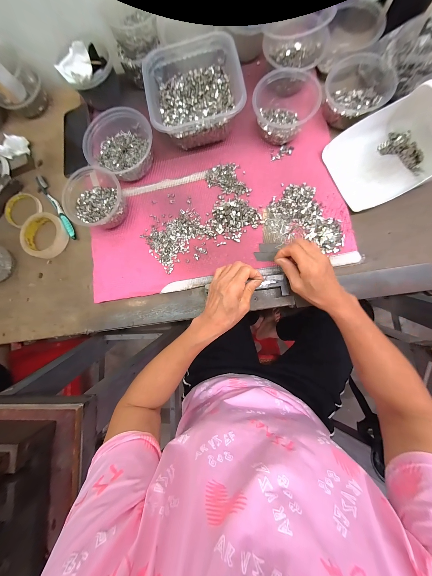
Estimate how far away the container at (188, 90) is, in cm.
37.8
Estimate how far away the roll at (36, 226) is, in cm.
42.1
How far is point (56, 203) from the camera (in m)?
0.423
